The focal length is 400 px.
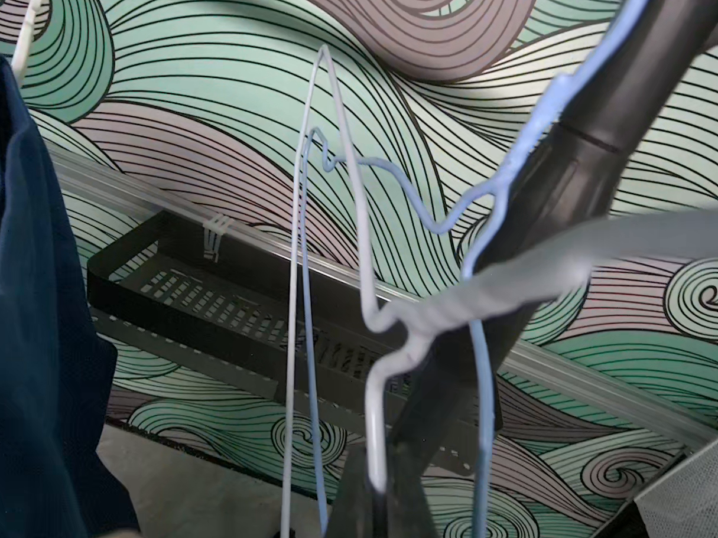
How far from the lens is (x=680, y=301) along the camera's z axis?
1.437 ft

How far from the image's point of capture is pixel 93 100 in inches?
17.46

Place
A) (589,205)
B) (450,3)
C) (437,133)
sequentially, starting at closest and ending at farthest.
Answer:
(589,205) → (450,3) → (437,133)

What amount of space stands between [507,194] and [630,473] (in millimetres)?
625

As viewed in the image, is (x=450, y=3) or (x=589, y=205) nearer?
(x=589, y=205)

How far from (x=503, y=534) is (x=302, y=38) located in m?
0.746

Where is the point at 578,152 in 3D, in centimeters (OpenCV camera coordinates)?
(6.3, -3.1, 11.0)

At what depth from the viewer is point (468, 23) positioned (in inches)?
13.71

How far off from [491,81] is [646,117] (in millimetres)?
300

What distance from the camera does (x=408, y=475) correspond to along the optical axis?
0.277 ft

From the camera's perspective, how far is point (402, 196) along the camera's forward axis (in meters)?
0.442

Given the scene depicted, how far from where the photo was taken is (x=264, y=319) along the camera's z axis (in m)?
0.454

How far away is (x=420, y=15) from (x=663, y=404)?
1.646ft

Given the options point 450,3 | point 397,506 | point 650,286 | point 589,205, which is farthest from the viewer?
point 650,286

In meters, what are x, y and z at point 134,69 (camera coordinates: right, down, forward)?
(-0.237, -0.198, 0.419)

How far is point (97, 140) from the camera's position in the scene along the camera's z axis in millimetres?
466

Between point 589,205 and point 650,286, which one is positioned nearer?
point 589,205

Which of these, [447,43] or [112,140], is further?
[112,140]

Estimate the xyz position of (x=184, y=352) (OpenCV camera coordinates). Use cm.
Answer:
(-15.9, 7.0, 37.8)

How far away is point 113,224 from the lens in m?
0.525

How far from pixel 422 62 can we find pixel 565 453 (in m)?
0.527

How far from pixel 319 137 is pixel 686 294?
438mm

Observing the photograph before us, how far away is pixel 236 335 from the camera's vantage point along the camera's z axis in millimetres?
362
